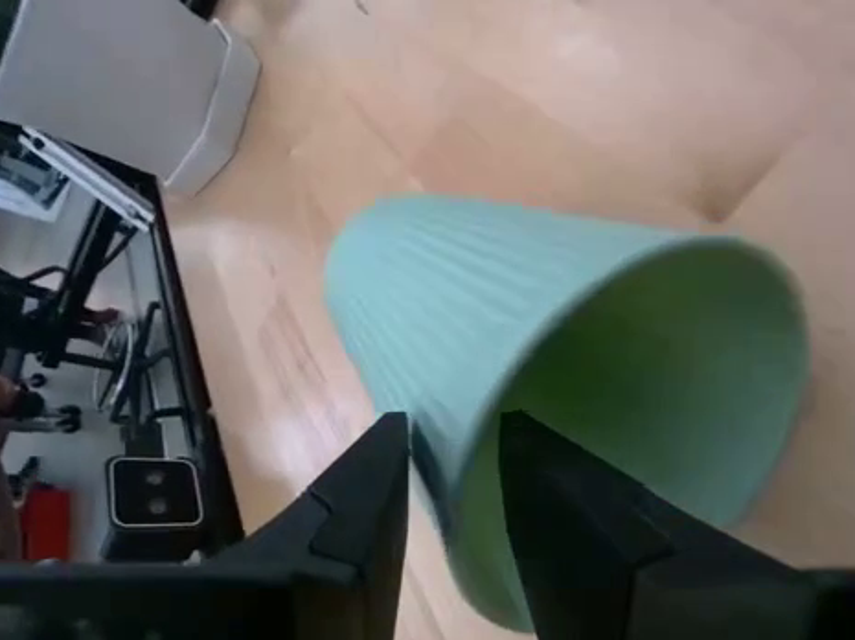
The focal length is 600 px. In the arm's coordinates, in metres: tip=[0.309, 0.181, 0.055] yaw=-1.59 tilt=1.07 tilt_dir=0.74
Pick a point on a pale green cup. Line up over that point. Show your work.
Pale green cup: at (618, 328)
Going straight down, the gripper lands at: (622, 454)
Offset right in the image: about 0.009 m
Offset up in the image: about 0.027 m
Image right, in the arm's axes = (cos(yaw), sin(yaw)) = (cos(-1.59), sin(-1.59)) = (-0.019, -1.000)
Image up, in the arm's axes = (-sin(yaw), cos(yaw)) = (1.000, -0.019)
Move = offset right * image right + offset up * image up = 0.009 * (-0.019, -1.000) + 0.027 * (1.000, -0.019) = (0.027, -0.010) m
New position = tip + move = (0.309, 0.181) + (0.027, -0.010) = (0.336, 0.171) m
Distance to move = sqrt(0.027^2 + (-0.010)^2) = 0.029 m
Lined up before the move (within 0.02 m)? 0.029 >= 0.02, so no
